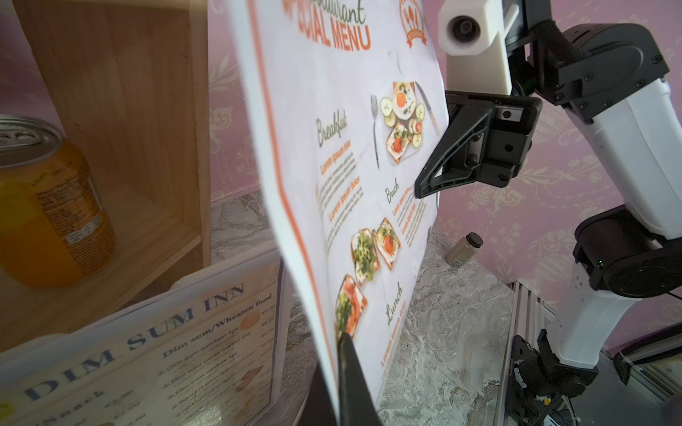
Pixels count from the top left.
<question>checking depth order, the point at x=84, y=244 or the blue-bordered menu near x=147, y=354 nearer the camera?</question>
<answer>the blue-bordered menu near x=147, y=354</answer>
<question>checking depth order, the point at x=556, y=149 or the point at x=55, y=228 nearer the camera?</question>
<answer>the point at x=55, y=228</answer>
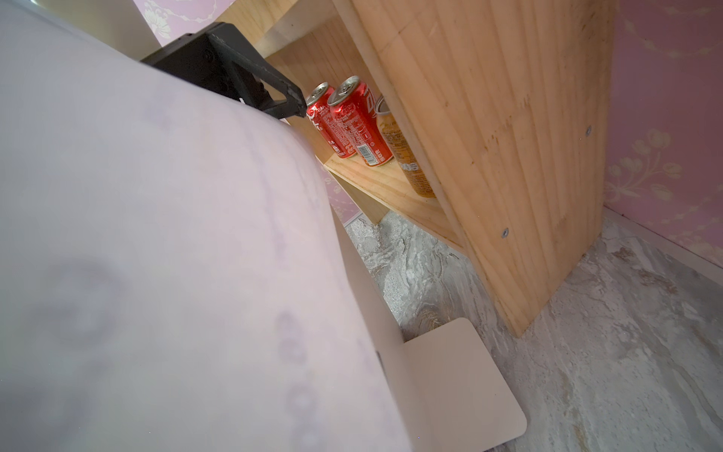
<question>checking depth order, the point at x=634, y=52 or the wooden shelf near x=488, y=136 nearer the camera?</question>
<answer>the wooden shelf near x=488, y=136</answer>
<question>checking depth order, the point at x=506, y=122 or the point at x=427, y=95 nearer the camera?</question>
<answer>the point at x=427, y=95</answer>
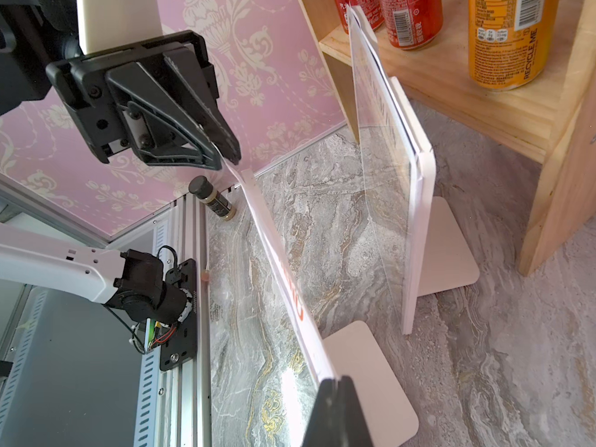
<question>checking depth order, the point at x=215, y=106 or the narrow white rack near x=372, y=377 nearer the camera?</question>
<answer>the point at x=215, y=106</answer>
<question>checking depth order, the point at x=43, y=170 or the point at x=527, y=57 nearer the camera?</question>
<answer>the point at x=527, y=57</answer>
